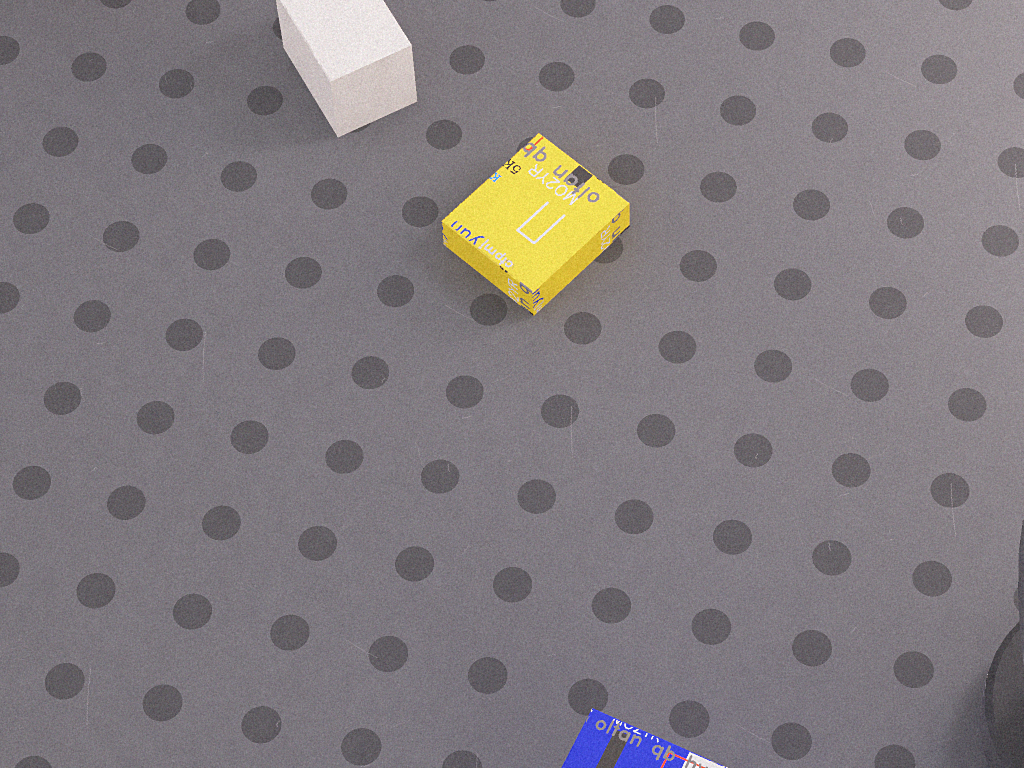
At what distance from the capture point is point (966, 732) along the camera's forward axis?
5.506 ft

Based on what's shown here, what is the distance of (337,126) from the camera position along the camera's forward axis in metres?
1.870

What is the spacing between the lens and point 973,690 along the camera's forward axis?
169.0 cm

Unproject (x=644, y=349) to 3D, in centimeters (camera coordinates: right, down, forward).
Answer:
(7.7, -2.0, 180.2)

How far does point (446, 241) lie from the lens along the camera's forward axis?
1834mm

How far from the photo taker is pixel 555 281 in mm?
1807

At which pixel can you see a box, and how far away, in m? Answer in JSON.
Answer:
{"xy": [349, 58], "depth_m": 1.835}

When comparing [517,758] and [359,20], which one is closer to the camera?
[517,758]

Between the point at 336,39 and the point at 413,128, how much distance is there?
3.08 inches

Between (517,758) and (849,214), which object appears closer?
(517,758)

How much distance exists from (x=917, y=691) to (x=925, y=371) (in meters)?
0.202

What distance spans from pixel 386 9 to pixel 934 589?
47.9 centimetres

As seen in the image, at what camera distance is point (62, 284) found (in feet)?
6.022

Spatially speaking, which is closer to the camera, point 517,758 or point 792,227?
point 517,758

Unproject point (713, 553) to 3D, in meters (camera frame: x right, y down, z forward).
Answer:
(0.114, 0.095, 1.736)

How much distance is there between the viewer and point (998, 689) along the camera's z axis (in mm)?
1652

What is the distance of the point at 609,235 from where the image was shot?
1.827m

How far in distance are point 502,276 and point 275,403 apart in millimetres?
152
